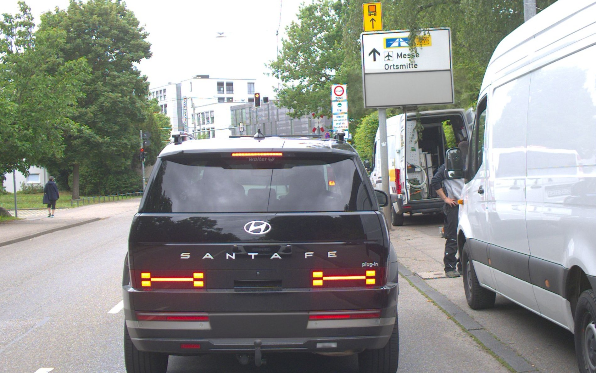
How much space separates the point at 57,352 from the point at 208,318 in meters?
2.64

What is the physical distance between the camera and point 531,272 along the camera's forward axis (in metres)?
8.10

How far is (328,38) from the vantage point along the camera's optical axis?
66.0 meters

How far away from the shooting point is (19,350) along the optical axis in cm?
898

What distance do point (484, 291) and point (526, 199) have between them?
267 cm

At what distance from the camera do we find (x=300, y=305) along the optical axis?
21.7 ft

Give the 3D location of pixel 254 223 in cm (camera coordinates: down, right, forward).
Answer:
(22, -27, 666)

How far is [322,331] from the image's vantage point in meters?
6.68

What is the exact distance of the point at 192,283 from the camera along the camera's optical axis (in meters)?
6.66

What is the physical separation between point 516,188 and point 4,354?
431 cm

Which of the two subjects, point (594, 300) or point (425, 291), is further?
point (425, 291)

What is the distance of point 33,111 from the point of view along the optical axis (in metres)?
36.8

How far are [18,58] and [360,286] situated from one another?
3099 cm

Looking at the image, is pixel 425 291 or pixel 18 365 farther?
pixel 425 291

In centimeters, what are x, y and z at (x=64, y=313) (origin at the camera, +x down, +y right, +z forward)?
(135, -249, 1153)

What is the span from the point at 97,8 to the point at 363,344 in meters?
56.2

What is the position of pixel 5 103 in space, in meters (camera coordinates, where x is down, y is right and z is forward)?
(-2.53, -9.01, 33.11)

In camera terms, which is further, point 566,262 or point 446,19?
point 446,19

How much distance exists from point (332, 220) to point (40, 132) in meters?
30.8

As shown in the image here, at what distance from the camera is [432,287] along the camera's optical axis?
13.3 meters

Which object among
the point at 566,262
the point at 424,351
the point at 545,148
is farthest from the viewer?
the point at 424,351

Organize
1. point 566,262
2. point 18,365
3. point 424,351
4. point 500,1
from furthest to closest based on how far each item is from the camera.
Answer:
1. point 500,1
2. point 424,351
3. point 18,365
4. point 566,262

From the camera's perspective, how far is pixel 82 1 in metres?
61.3
